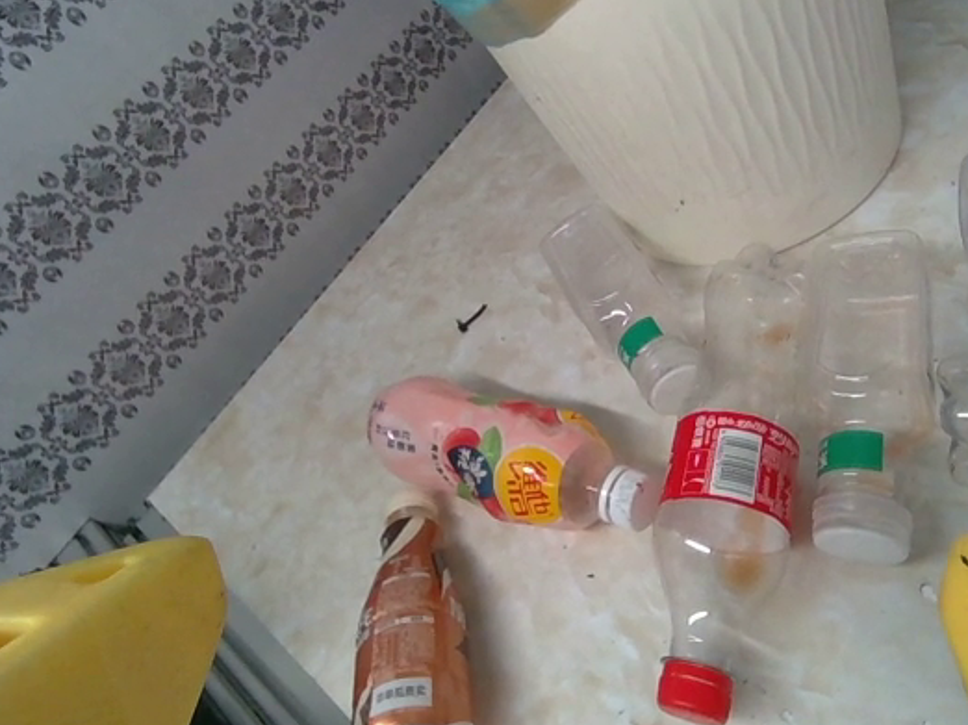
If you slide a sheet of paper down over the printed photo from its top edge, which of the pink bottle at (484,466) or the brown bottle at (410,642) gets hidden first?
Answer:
the pink bottle
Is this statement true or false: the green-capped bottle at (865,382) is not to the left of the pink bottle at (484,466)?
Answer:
true
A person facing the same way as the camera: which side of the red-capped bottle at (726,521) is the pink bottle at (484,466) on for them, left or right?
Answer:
left
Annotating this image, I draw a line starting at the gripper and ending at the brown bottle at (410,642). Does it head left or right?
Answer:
left
